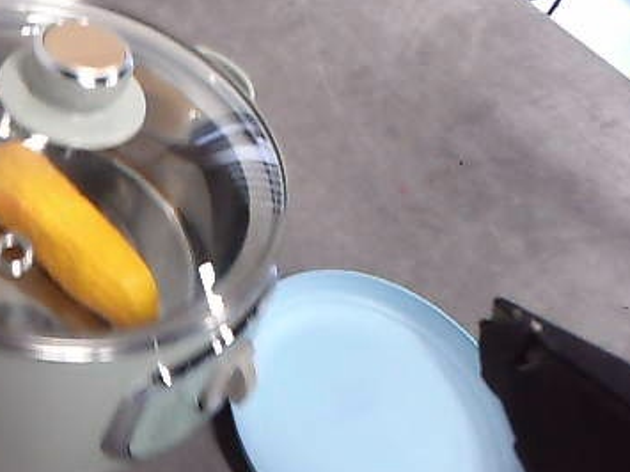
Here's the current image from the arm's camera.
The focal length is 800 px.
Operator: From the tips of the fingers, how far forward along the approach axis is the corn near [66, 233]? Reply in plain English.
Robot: Around 28.0 cm forward.
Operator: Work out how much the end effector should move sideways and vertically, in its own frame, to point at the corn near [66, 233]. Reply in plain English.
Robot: Move 8.0 cm left and 11.5 cm down.
